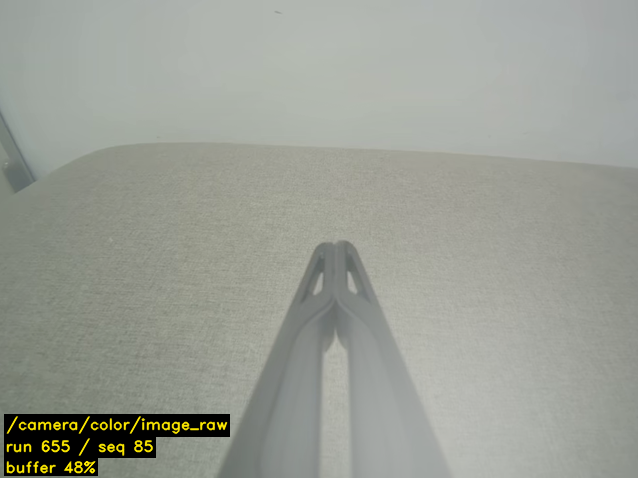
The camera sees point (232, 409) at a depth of eighteen centimetres.
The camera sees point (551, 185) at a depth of thirty-six centimetres.
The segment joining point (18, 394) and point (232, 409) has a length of thirteen centimetres.
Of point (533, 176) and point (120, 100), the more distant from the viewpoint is point (120, 100).
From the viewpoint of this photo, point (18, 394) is nineteen centimetres away.
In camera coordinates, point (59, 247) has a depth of twenty-nine centimetres.
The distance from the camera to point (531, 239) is twenty-eight centimetres.
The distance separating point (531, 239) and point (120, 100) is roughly seventy-six centimetres.
